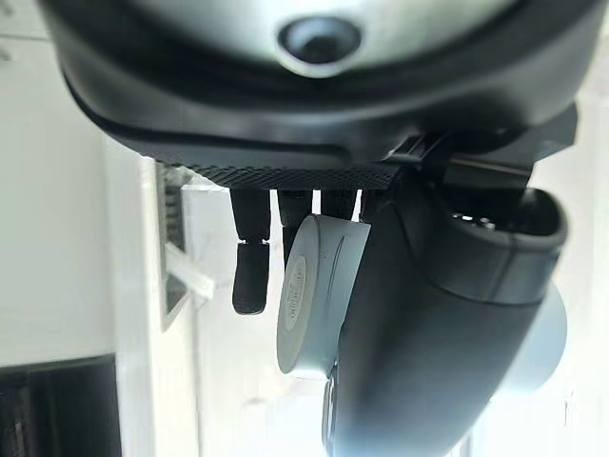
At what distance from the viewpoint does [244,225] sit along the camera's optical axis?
15.1 centimetres

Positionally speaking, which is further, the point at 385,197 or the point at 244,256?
the point at 244,256

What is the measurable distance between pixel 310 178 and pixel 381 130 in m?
0.041

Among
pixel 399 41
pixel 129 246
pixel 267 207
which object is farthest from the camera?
pixel 129 246

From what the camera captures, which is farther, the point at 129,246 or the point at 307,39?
the point at 129,246

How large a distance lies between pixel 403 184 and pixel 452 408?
0.052 m

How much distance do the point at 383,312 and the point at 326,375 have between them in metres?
0.048

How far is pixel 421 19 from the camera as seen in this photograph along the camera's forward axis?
0.038 m

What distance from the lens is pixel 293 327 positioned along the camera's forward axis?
11.1 cm

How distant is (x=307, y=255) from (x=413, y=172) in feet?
0.195

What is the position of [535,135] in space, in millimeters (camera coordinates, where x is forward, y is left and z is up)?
(52, -39, 19)

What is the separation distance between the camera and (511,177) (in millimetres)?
54

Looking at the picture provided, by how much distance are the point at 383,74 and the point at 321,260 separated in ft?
0.210

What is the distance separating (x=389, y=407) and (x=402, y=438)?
0.010 meters

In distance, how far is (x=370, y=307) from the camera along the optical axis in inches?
2.68

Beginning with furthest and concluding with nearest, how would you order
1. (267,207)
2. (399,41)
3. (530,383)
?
(267,207), (530,383), (399,41)

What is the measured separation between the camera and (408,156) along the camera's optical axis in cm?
5.8

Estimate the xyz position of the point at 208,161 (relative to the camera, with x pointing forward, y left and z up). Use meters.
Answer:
(0.063, 0.024, 0.017)

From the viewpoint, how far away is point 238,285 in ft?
0.506

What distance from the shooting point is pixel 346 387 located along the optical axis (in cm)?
7.8

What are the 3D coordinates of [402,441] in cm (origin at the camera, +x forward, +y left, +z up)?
(7.3, -2.1, -5.0)

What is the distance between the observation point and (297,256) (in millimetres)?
124

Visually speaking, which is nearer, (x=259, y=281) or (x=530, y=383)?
(x=530, y=383)
